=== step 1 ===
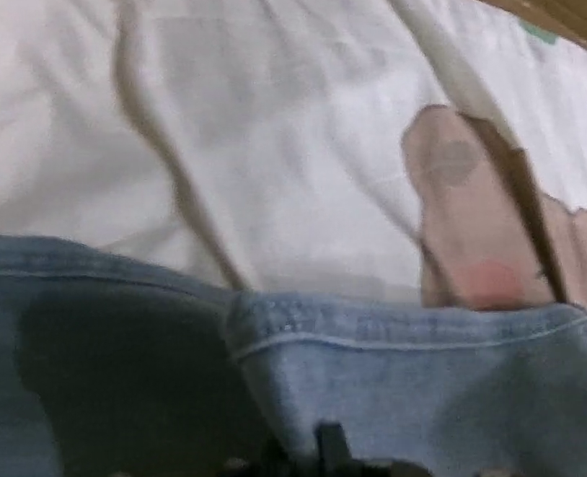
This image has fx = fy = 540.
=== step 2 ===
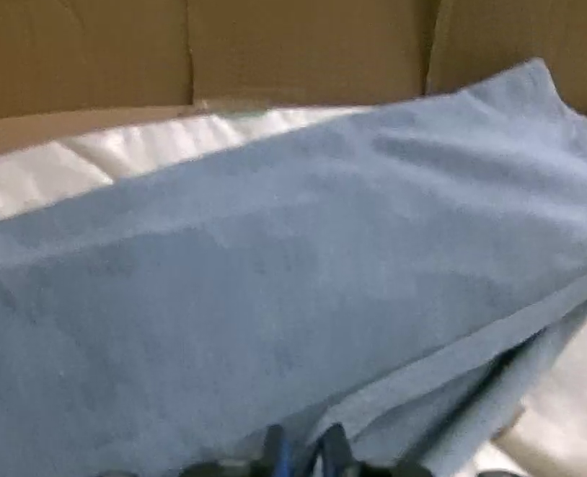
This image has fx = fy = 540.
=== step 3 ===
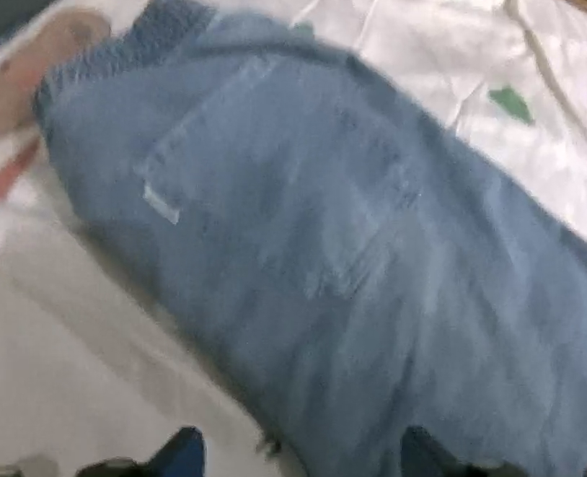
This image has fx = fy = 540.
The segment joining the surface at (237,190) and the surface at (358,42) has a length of 226mm.
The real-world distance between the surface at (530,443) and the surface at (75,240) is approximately 330mm.
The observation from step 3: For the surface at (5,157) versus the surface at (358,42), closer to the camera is the surface at (5,157).
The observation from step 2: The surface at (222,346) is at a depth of 233mm.
